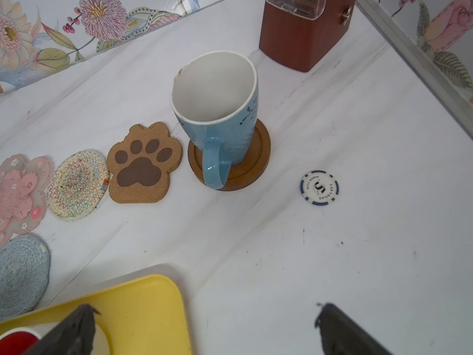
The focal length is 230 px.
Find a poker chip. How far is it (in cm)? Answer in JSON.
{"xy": [320, 187], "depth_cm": 26.3}
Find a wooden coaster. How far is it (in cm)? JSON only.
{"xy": [247, 171], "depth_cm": 28.2}
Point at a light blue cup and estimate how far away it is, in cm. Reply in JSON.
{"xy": [213, 97], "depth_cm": 25.9}
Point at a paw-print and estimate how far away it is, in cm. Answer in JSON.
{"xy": [141, 161], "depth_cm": 33.1}
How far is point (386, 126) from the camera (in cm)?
27.1
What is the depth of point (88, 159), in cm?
35.7
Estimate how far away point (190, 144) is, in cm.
31.6
